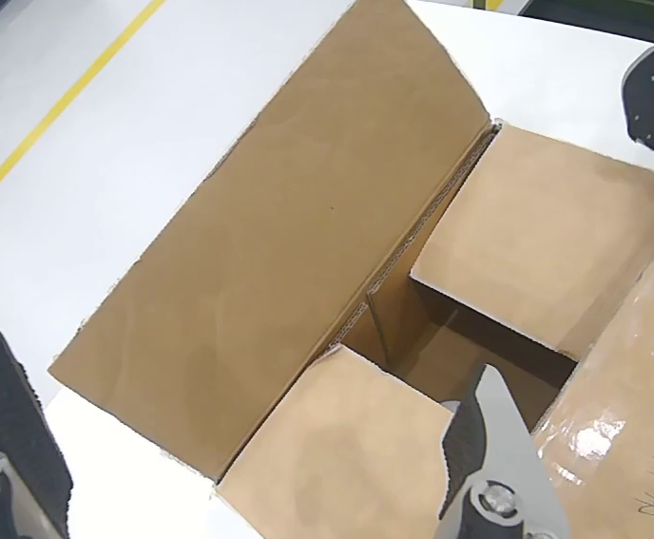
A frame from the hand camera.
- Find which of pixel x=653, y=453 and pixel x=213, y=499 lies farther from the camera.
- Pixel x=213, y=499.
- Distance, pixel x=31, y=335 to pixel x=122, y=104?
- 41.1 inches.
- Kindly provide the distance between pixel x=226, y=427 and pixel x=558, y=12.
- 57.8 inches.
- distance camera pixel x=226, y=427
- 10.5 inches.
- Pick the farther one: pixel x=496, y=344 or pixel x=31, y=335.
- Pixel x=31, y=335.
- closest to cam between pixel x=122, y=104 and pixel x=558, y=12?
- Pixel x=558, y=12.
